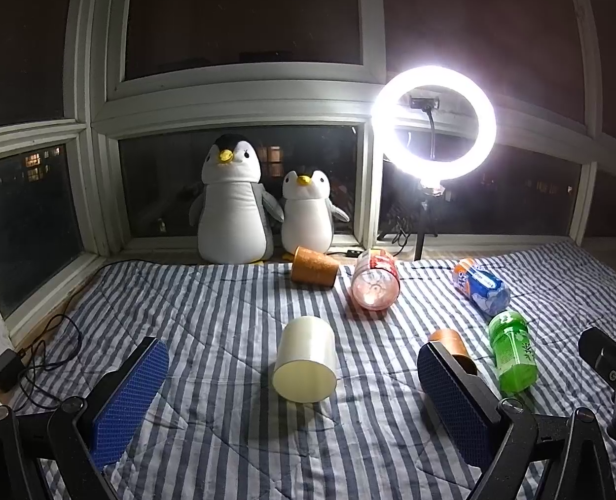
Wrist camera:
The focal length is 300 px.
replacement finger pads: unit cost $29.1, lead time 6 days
How far does the surface at [115, 452] lie from the point of view of this shot? A rough figure will do.
Answer:
I'd estimate 6 cm.
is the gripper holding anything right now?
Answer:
No, the gripper jaws are open and not holding anything.
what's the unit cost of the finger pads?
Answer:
$29.1
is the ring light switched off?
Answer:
No, the ring light is on.
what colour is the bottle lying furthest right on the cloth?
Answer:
The bottle is green.
Camera distance of the white cup near [306, 366]? A rough figure will do.
Answer:
Around 31 cm.
Report the point-to-point distance between the surface at [80, 253] and the white cup near [306, 366]. A rough figure will do.
Answer:
Estimated: 72 cm.
